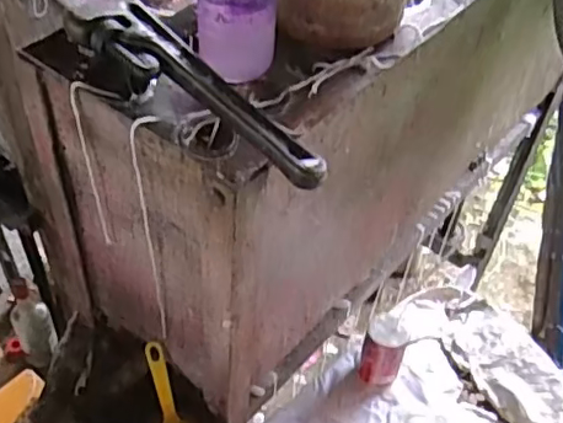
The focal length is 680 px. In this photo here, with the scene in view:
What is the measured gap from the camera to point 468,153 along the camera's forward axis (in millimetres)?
963

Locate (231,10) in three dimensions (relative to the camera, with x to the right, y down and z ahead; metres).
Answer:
(-0.041, -0.161, 0.562)

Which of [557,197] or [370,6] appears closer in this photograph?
[370,6]

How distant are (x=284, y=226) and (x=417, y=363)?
51.6 centimetres

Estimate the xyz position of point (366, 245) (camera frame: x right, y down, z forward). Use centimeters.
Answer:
(10.2, 4.2, 82.9)

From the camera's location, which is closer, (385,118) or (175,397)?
(385,118)

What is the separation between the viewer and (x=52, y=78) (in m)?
0.572

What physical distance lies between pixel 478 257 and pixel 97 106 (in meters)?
1.061

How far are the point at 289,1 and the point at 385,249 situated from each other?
1.213 feet

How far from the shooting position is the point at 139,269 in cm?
68.9

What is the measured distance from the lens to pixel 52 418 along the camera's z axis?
695mm

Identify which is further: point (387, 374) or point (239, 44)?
point (387, 374)

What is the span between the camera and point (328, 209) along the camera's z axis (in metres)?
0.660

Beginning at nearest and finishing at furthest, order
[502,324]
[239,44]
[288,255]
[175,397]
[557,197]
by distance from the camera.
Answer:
[239,44], [288,255], [175,397], [502,324], [557,197]

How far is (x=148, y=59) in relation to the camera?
1.836 feet

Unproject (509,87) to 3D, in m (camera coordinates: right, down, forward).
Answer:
(0.310, -0.167, 0.974)

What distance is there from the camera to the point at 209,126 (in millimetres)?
570

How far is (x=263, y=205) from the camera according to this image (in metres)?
0.527

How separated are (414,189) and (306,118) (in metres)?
0.318

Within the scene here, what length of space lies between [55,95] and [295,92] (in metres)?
0.208

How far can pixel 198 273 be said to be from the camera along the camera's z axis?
592 mm

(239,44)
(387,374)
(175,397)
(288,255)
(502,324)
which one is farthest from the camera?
(502,324)

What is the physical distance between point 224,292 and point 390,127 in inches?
9.47
